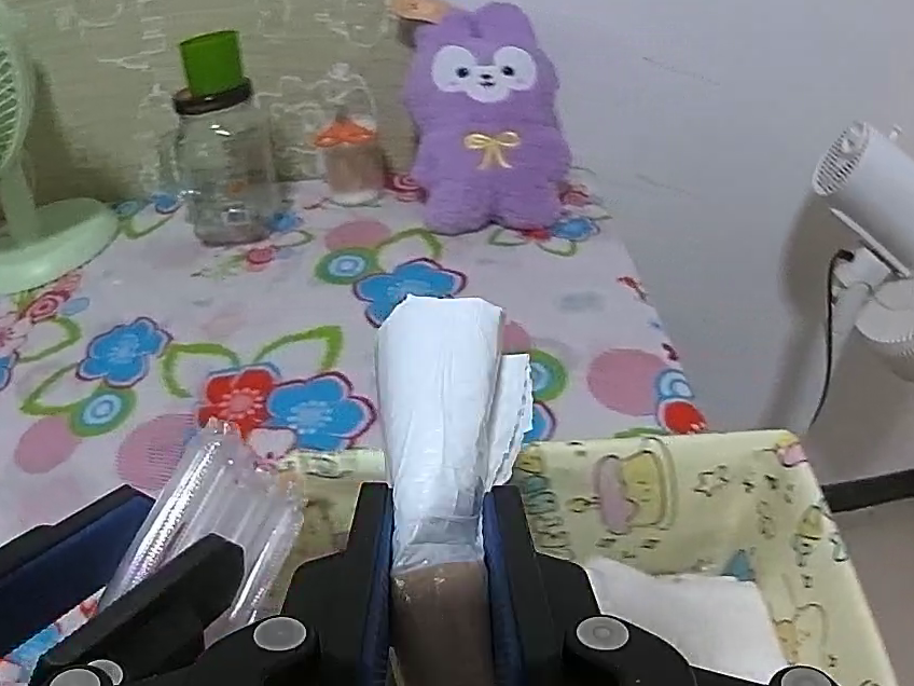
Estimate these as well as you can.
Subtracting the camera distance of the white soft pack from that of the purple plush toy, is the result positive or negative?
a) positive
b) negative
a
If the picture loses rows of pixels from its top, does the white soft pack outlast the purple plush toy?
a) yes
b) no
a
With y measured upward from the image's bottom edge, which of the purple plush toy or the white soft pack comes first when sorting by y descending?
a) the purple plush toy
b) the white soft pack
a
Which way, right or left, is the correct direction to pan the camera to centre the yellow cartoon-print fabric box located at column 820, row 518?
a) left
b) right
b
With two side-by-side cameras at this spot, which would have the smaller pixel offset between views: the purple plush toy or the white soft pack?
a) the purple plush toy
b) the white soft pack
a
